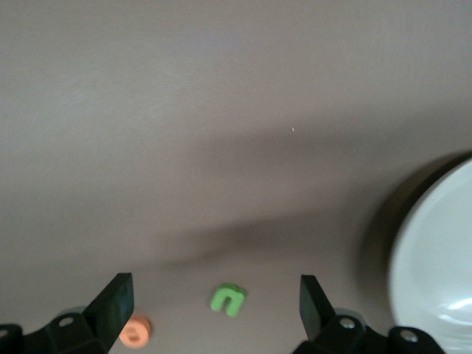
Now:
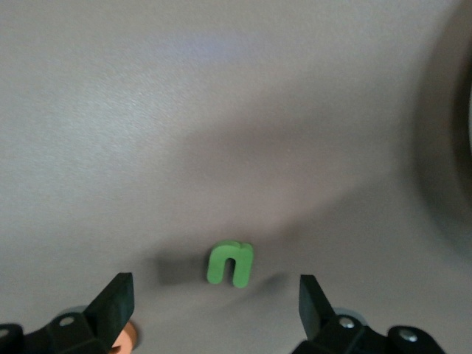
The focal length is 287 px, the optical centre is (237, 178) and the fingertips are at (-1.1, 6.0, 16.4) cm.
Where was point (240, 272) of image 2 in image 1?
[233, 307]
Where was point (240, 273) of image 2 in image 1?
[233, 307]
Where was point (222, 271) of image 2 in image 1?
[221, 304]
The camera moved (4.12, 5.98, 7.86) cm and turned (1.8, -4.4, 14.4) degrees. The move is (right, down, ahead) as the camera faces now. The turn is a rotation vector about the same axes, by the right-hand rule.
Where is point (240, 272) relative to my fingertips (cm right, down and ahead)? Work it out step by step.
Match in image 1: (233, 307)
Lens distortion: small
Corrected for the turn = (233, 307) rotated by (-1.8, 4.4, -14.4) degrees = (289, 313)
Disparity in x = 289 - 240 = 49 px
Pixels from centre = 289 - 237 = 52 px
Depth = (focal length * move right - pixels from centre * move ahead) / disparity = (287 * 4.12 - 52 * 7.86) / 49 = (1182.44 - 408.72) / 49 = 773.72 / 49 = 15.8 cm
Right of the camera = (x - centre x) * depth / focal length = (240 - 237) * 15.8 / 287 = 0.2 cm
Down from the camera = (y - centre y) * depth / focal length = (272 - 178) * 15.8 / 287 = 5.2 cm
From the fingertips = (right, down, depth) - fingertips = (0.2, 5.2, 15.8) - (-1.1, 6.0, 16.4) = (1.3, -0.8, -0.6) cm
Between the fingers? yes
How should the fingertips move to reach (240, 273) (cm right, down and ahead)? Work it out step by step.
Match in image 1: (233, 307)
Lens distortion: small
Corrected for the turn = (233, 307) rotated by (-1.8, 4.4, -14.4) degrees = (289, 313)
Disparity in x = 289 - 240 = 49 px
Pixels from centre = 289 - 237 = 52 px
Depth = (focal length * move right - pixels from centre * move ahead) / disparity = (287 * 4.12 - 52 * 7.86) / 49 = (1182.44 - 408.72) / 49 = 773.72 / 49 = 15.8 cm
Right of the camera = (x - centre x) * depth / focal length = (240 - 237) * 15.8 / 287 = 0.2 cm
Down from the camera = (y - centre y) * depth / focal length = (273 - 178) * 15.8 / 287 = 5.2 cm
From the fingertips = (right, down, depth) - fingertips = (0.2, 5.2, 15.8) - (-1.1, 6.0, 16.4) = (1.3, -0.8, -0.6) cm
Between the fingers? yes
